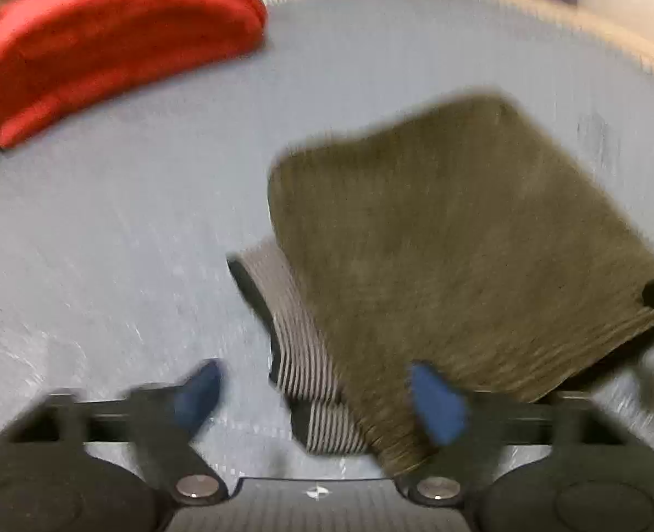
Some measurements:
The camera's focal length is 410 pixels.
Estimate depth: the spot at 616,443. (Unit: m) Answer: 0.068
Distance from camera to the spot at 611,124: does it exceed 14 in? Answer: yes
